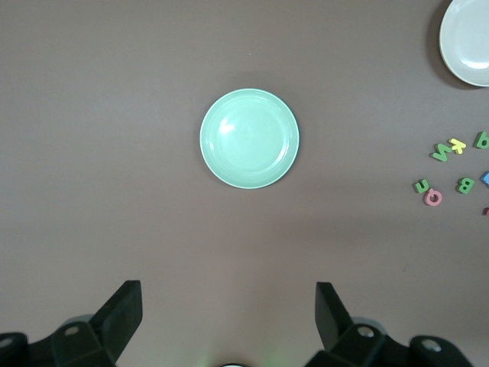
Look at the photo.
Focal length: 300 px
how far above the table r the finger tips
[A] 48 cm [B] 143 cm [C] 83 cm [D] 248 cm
A
